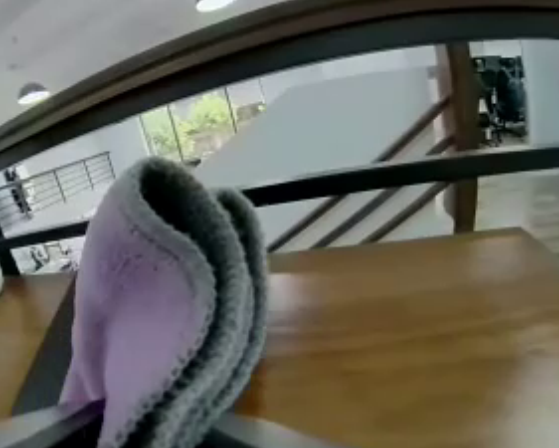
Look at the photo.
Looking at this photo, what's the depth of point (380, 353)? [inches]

Roughly 9.6 inches.

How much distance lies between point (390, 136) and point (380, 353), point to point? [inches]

I get 77.0 inches.

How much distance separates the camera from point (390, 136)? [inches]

It's about 78.4 inches away.

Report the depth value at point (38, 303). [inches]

Point (38, 303) sits about 13.4 inches away.

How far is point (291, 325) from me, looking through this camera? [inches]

That's 11.2 inches.

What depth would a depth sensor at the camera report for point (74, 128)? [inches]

16.0 inches from the camera.

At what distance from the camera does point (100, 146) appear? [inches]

Roughly 259.3 inches.

